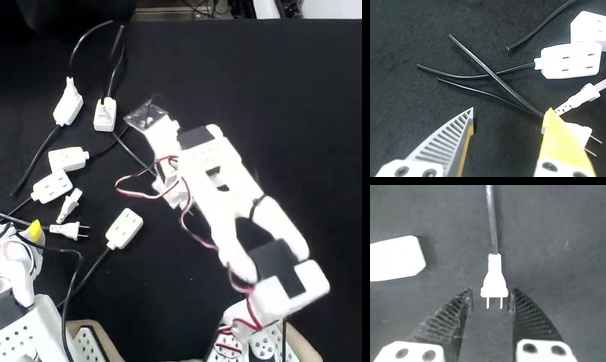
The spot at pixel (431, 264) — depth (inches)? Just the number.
6.0
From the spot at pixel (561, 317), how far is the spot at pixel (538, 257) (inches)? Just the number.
2.8
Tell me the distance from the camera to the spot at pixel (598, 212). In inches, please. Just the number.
5.3
